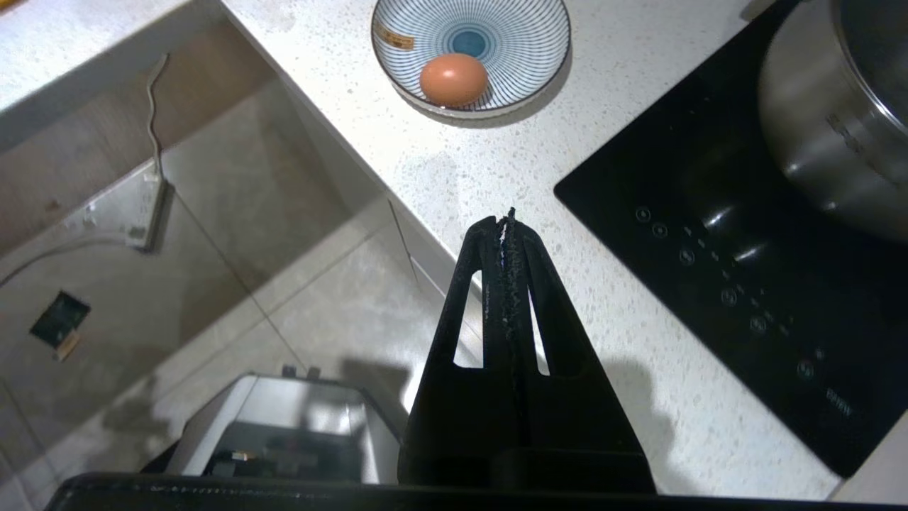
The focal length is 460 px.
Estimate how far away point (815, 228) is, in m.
0.381
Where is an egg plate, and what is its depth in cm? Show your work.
Location: (511, 29)
Edge pixels: (378, 61), (565, 61)
Apparent span = 565 - 378 = 187 px
True span ≈ 16.9 cm
Depth = focal length × true span / apparent span = 460 × 16.9 / 187 = 41.6 cm
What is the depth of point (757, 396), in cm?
34.5
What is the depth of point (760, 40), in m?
0.438
